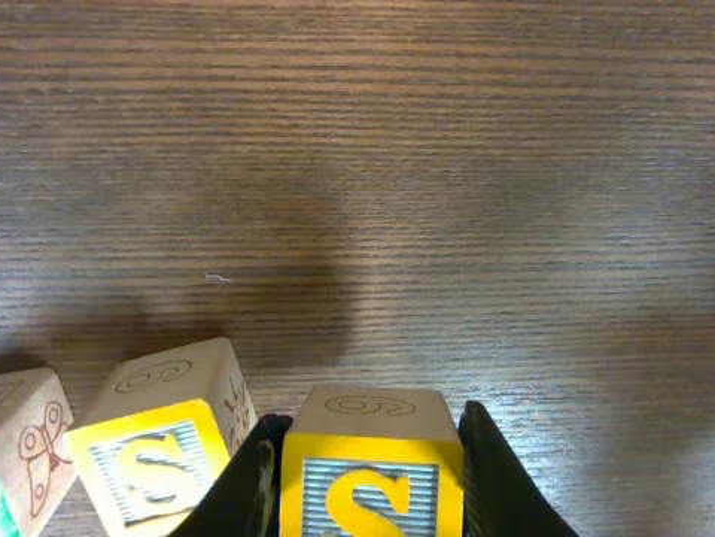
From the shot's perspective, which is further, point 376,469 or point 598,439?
point 598,439

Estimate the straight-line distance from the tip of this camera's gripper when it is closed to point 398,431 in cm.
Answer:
1.8

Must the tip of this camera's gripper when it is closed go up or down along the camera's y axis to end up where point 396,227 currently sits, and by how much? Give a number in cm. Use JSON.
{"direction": "up", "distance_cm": 4.4}

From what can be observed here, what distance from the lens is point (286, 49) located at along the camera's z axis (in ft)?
0.369

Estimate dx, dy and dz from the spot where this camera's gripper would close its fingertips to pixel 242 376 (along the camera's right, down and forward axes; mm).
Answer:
(-31, -5, 36)

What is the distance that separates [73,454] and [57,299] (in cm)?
4.2

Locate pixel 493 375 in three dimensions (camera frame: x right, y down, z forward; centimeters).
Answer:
(3.9, 3.1, 13.9)

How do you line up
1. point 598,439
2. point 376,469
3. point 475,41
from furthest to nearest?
point 598,439 > point 475,41 > point 376,469

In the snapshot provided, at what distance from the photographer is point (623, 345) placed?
0.462ft

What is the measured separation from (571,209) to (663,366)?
0.059 m

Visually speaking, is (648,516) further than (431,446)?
Yes

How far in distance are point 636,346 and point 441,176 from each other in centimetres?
7.9

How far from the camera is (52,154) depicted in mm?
113

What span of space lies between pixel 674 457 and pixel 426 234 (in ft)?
0.367

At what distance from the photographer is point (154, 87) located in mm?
111

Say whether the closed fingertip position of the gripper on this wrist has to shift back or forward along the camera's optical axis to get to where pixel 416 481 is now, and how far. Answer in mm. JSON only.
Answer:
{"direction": "back", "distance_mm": 18}

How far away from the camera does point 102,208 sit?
0.117 meters

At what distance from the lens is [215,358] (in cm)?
11.7

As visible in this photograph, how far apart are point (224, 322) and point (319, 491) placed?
0.062 meters

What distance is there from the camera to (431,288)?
0.429 ft

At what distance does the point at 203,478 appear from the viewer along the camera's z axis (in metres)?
0.103

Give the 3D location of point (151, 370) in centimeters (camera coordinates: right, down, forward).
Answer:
(-5.0, 2.5, 11.7)

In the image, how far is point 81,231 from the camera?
119 mm

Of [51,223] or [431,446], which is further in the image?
[51,223]

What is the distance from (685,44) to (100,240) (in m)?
0.156

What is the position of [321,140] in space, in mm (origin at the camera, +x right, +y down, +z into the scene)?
(-9, -31, 118)

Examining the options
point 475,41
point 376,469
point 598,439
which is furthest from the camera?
point 598,439
